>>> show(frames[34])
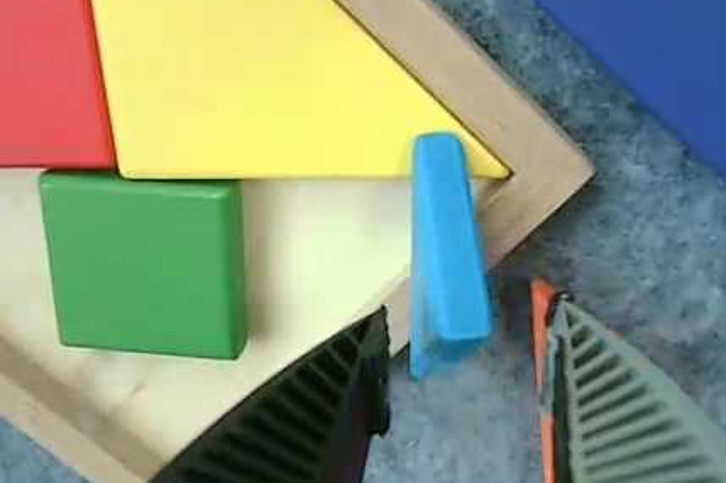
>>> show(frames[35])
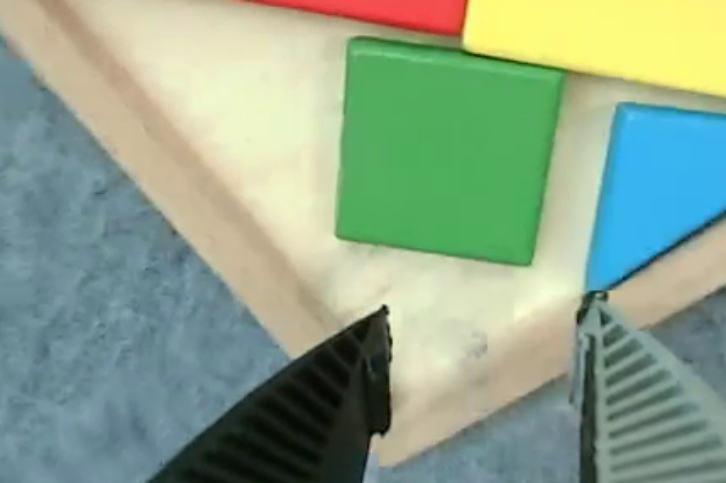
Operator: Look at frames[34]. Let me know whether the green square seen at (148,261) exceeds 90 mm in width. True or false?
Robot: false
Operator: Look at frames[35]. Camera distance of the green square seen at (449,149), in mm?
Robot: 129 mm or so.
